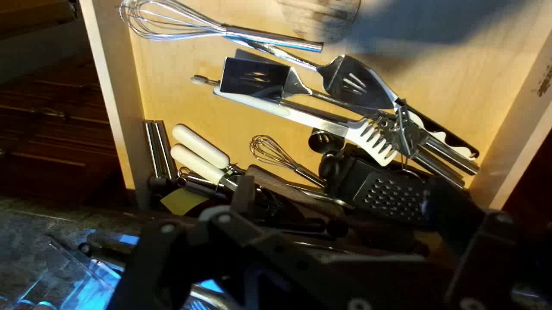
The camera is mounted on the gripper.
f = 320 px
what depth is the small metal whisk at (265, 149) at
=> Somewhere near 54.8 centimetres.
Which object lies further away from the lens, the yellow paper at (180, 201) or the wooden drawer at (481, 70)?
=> The yellow paper, it's more distant.
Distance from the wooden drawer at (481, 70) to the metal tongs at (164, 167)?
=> 53.5 centimetres or so.
